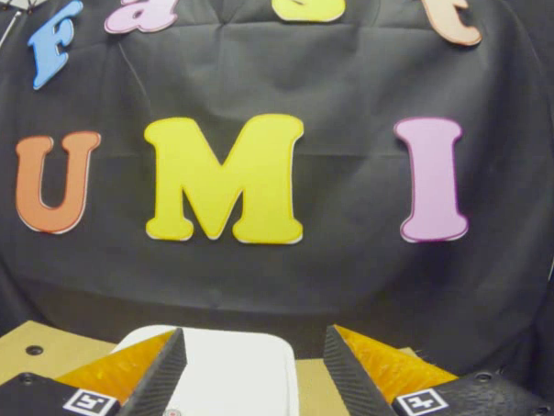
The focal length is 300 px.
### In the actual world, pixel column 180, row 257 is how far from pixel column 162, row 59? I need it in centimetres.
52.1

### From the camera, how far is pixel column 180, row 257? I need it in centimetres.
59.7

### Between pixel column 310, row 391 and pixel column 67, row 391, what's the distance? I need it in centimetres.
58.8

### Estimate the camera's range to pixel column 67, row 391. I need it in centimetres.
5.5

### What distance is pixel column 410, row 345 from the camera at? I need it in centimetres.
61.0

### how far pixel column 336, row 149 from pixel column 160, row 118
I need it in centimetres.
37.8

